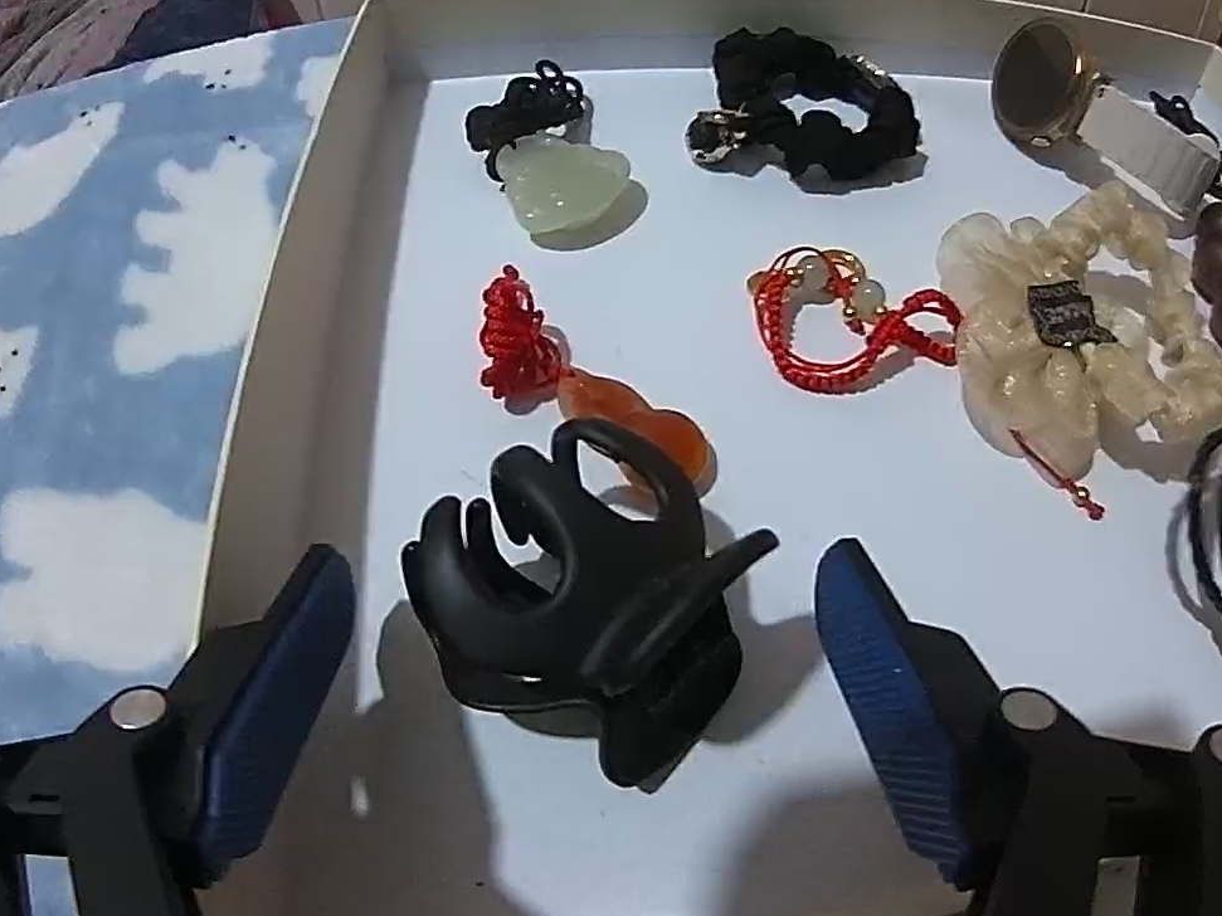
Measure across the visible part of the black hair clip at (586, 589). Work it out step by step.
Physical size ≈ 4.5 cm
Endpoints: (512, 713), (666, 456)
Size in pixels = √((666 − 512)² + (713 − 456)²) = 300 px
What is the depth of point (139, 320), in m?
0.178
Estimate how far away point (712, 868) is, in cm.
10.3
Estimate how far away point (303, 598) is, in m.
0.094
